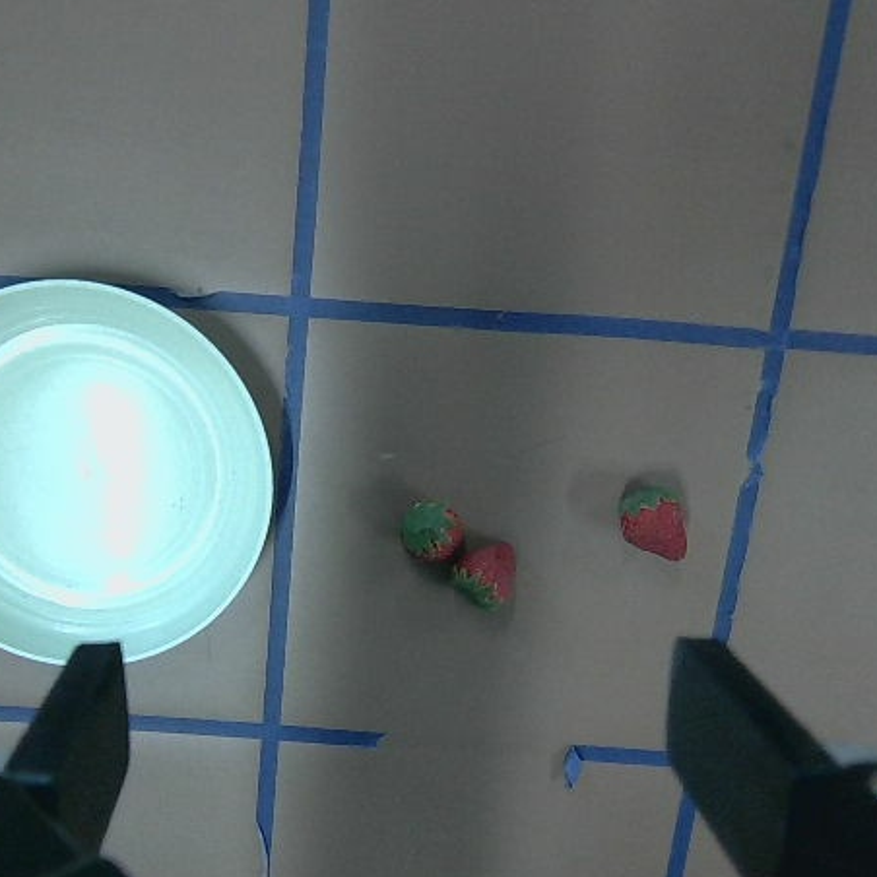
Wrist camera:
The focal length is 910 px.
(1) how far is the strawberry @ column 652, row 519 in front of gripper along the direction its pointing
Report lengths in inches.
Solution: Approx. 11.0 inches.
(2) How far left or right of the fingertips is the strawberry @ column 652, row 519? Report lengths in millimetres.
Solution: 139 millimetres right.
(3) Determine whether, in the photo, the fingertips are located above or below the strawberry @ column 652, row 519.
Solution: Below.
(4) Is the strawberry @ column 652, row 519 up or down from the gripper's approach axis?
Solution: Down.
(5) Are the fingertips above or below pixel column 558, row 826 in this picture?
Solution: Above.
